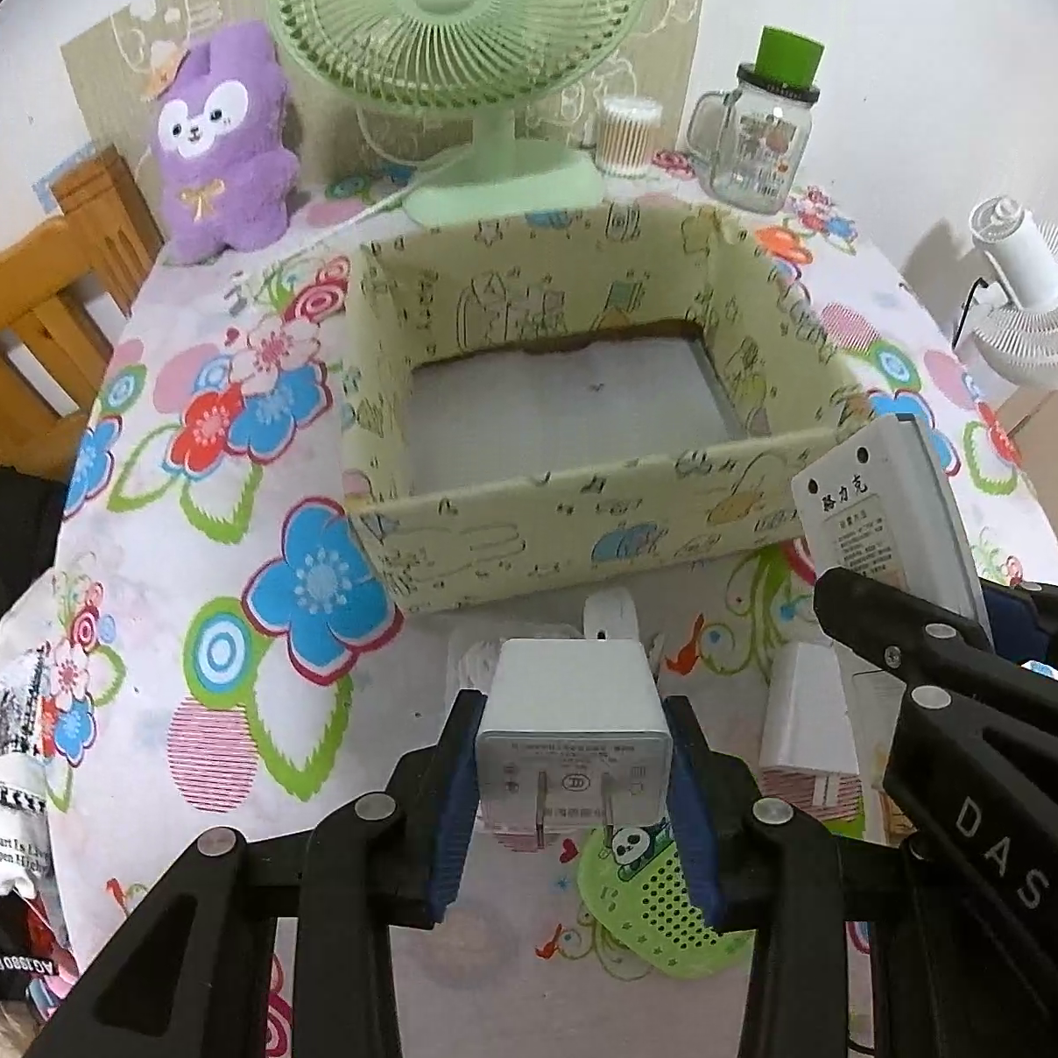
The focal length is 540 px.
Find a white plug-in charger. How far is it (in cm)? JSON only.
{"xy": [574, 748], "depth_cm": 10.1}
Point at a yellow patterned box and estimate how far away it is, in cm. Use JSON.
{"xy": [447, 292], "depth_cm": 23.7}
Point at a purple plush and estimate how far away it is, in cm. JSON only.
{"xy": [229, 171], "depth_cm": 27.8}
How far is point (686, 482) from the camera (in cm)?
17.0
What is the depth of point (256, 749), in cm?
21.2
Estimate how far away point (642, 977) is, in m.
0.185
